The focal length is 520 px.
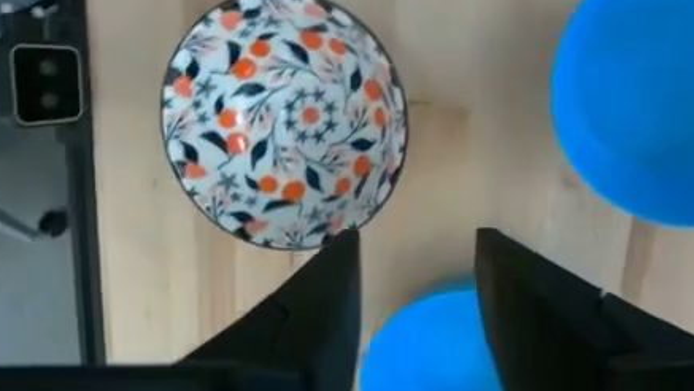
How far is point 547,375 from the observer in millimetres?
78

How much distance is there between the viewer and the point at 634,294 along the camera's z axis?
0.27 metres

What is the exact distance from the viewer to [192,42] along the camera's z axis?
9.49 inches

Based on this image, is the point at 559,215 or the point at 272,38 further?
the point at 559,215

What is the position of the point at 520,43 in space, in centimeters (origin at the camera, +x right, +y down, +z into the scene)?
(8.7, -7.6, 25.2)

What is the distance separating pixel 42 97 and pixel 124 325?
16.1cm

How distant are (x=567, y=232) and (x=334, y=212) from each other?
0.12 m

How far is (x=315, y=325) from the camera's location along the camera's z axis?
0.223 feet

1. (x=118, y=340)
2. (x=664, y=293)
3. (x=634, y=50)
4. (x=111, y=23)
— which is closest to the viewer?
(x=634, y=50)

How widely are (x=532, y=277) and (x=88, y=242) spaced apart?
1.110 feet

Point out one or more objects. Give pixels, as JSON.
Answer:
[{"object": "patterned bowl", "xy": [285, 116]}]

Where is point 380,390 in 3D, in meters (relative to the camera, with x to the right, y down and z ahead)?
(0.019, 0.109, 0.294)

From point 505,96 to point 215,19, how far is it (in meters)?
0.15

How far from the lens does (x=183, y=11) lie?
0.30 meters

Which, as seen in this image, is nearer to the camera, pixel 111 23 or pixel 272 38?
pixel 272 38

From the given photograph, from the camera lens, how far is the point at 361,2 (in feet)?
0.88

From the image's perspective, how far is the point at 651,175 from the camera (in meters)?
0.25

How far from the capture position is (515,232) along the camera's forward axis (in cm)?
27.7
